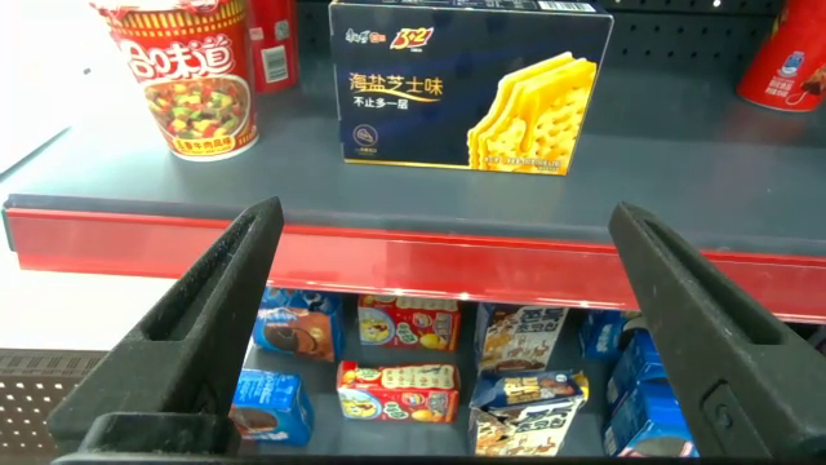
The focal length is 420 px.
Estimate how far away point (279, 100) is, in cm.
35.7
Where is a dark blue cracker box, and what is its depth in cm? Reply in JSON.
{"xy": [271, 412], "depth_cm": 47.8}
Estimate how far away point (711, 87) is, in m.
0.40
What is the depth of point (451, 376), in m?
0.51
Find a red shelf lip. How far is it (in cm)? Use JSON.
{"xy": [488, 269], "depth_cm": 23.9}
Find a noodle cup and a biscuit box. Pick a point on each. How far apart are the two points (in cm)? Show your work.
Noodle cup: pixel (178, 38), depth ~ 23.5 cm
Biscuit box: pixel (466, 72), depth ~ 24.3 cm
Offset in the image plane ~ 16.3 cm
Depth offset = 24.3 - 23.5 = 0.8 cm
Total distance = sqrt(offset in the image plane**2 + depth offset**2) = sqrt(16.3**2 + 0.8**2) = 16.3 cm
